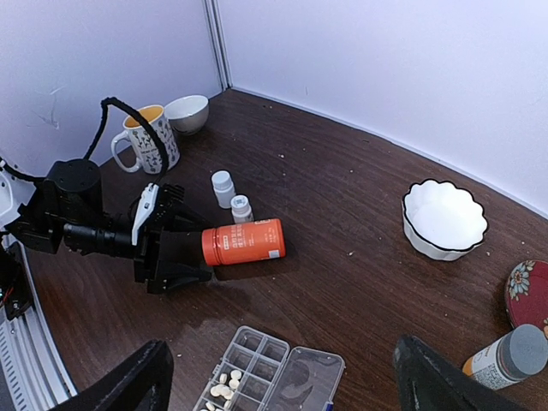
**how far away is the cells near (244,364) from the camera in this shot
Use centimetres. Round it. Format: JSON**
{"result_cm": 30}

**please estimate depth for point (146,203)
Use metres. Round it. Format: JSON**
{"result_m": 0.30}

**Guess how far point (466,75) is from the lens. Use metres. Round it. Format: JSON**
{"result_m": 0.41}

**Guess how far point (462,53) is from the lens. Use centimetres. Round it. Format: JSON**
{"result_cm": 39}

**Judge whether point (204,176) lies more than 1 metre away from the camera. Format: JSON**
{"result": false}

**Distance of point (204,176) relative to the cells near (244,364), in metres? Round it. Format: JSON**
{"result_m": 0.36}

